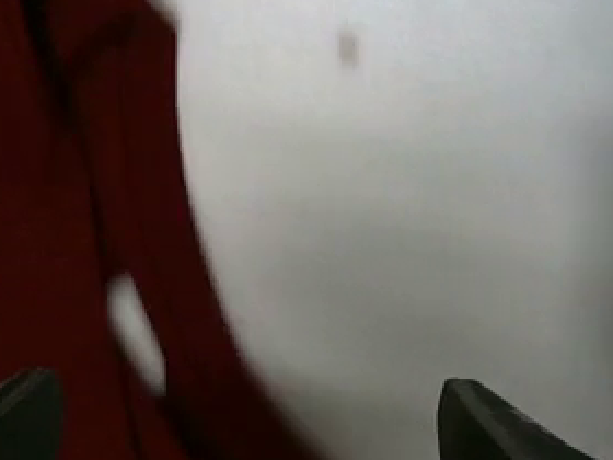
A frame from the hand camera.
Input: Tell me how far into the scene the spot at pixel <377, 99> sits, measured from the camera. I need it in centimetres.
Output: Maybe 24.3 centimetres.
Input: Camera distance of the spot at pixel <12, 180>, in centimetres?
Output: Around 25.3 centimetres.
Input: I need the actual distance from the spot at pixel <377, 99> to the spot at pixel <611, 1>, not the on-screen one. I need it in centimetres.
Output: approx 6.7 centimetres
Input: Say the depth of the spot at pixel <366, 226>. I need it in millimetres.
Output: Its depth is about 247 millimetres.
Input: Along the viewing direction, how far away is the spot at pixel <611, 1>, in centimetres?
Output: I'd say 23.5 centimetres.
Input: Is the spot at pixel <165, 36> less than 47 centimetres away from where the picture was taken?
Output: Yep
